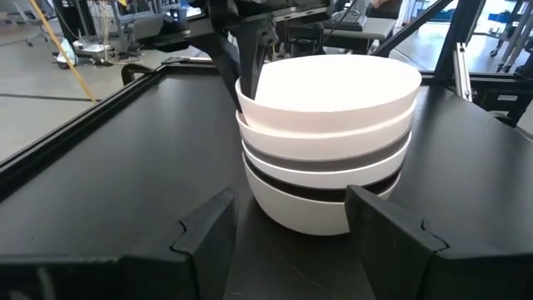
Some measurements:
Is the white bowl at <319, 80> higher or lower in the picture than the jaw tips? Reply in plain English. In the picture, the white bowl at <319, 80> appears higher than the jaw tips.
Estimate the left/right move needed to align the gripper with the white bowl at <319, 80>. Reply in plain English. That's 1.8 in right.
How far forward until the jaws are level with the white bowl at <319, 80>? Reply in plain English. That'd be 8.5 in.
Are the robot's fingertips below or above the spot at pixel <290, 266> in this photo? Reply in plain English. In the photo, the robot's fingertips are above the spot at pixel <290, 266>.
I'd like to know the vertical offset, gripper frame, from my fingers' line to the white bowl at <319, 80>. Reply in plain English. 1.1 in up in the wrist view.
